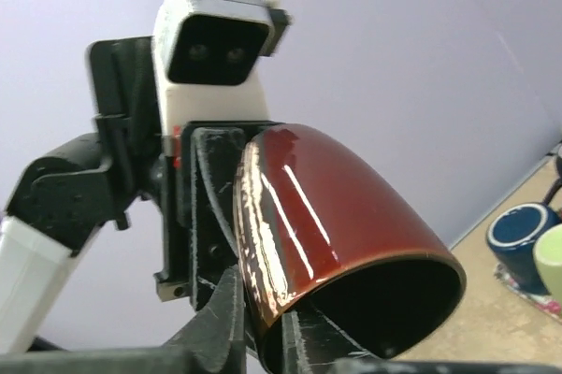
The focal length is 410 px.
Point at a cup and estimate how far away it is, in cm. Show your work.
Position in the image: (515, 229)
Edge pixels: (513, 279), (528, 203)
Span in the image = sqrt((528 - 513)**2 + (279 - 203)**2) = 77 px
True span ~ 9.6 cm
Distance from the camera = focal length * true span / span in the image = 410 * 9.6 / 77 = 51.1 cm
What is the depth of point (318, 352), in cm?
7.7
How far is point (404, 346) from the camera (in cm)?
14.3
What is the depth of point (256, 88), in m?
0.21
